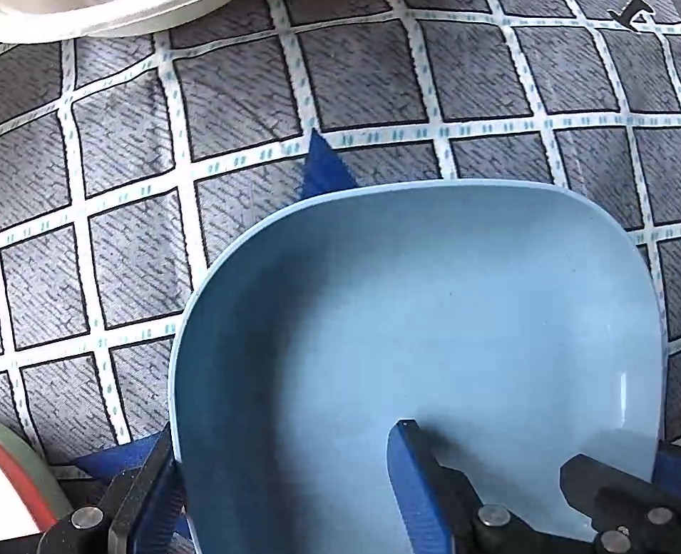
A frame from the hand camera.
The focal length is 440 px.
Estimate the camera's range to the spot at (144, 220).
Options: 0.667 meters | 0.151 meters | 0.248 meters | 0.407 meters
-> 0.151 meters
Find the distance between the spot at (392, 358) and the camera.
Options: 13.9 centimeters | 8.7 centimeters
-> 13.9 centimeters
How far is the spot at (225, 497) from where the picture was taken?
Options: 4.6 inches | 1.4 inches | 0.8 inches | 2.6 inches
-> 4.6 inches
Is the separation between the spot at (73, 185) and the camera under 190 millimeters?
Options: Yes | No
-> Yes
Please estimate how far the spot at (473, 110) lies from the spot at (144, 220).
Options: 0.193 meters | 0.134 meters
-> 0.134 meters
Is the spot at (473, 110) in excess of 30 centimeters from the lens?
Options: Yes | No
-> No
